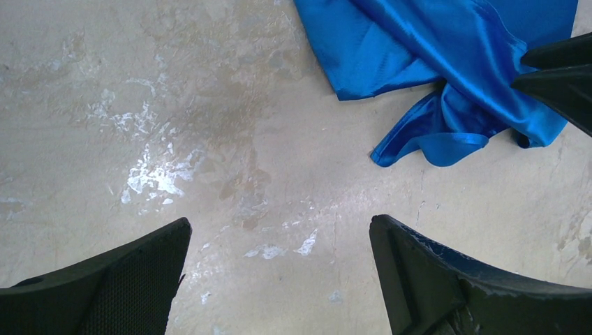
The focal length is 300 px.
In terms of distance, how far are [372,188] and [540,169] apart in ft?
0.771

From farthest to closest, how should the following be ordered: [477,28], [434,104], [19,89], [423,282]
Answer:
[434,104]
[477,28]
[19,89]
[423,282]

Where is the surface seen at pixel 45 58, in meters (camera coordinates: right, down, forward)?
(-0.188, -0.082, 0.218)

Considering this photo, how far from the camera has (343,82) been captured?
25.6 cm

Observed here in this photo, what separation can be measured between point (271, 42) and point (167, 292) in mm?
213

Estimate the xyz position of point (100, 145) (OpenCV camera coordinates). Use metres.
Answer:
(-0.159, -0.020, 0.236)

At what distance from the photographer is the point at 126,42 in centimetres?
23.0

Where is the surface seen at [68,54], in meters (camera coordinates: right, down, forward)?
(-0.173, -0.086, 0.221)

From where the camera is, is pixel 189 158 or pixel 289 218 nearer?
pixel 189 158

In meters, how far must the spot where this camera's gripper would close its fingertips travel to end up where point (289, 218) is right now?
0.143

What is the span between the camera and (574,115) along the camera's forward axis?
23.1 cm

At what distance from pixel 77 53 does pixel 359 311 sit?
0.354m

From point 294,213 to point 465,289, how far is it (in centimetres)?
22.1

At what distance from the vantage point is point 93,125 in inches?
9.18

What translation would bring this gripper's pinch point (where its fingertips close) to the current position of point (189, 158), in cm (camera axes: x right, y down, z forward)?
(-8.7, -3.5, 10.8)

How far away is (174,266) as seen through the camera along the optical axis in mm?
127

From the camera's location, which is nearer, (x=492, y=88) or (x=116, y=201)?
(x=116, y=201)

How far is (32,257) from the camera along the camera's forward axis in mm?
236

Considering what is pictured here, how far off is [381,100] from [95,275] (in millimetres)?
273

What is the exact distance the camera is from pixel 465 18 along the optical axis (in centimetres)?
26.1

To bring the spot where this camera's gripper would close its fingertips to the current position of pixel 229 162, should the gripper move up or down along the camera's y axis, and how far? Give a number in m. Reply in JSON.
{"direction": "up", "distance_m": 0.032}

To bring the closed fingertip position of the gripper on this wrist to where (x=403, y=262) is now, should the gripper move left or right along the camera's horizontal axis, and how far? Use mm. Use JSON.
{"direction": "right", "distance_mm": 48}

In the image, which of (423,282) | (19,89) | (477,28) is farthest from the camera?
(477,28)

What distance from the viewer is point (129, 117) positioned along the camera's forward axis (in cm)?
23.9

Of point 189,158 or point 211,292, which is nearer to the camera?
point 189,158

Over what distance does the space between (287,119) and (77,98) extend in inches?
6.54

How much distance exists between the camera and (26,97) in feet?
0.717
